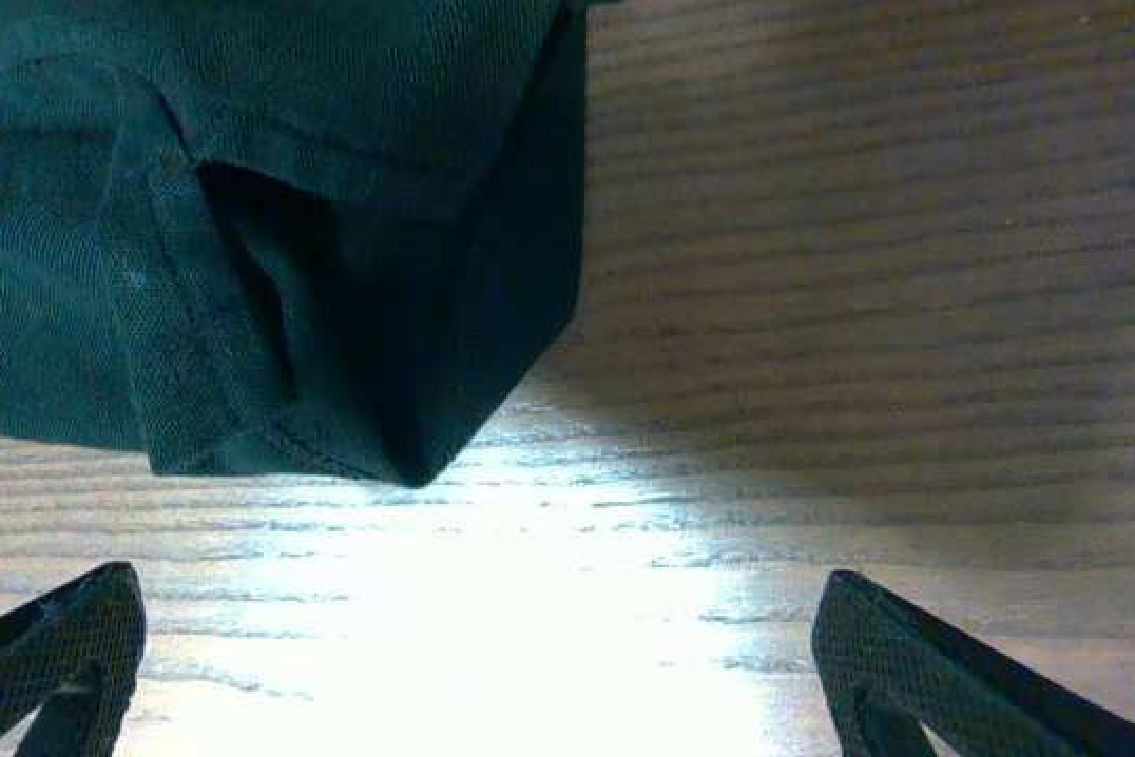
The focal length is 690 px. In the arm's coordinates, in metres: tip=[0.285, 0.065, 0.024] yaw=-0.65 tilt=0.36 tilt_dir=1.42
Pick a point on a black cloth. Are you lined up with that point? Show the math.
Black cloth: pixel (195, 218)
Spot straight below the gripper: (512, 533)
Gap right in the picture ≈ -0.048 m
Gap up in the picture ≈ 0.058 m
Picture right, in the arm's axes = (cos(yaw), sin(yaw)) = (cos(-0.65), sin(-0.65)) = (0.796, -0.605)
Picture up, in the arm's axes = (-sin(yaw), cos(yaw)) = (0.605, 0.796)
Move = gap right × picture right + gap up × picture up = -0.048 × (0.796, -0.605) + 0.058 × (0.605, 0.796) = (-0.003, 0.075) m
New position = tip + move = (0.285, 0.065) + (-0.003, 0.075) = (0.282, 0.140) m
Length of the move = √((-0.003)² + 0.075²) = 0.075 m
Lined up (within 0.02 m)? 0.075 ≥ 0.02, so no
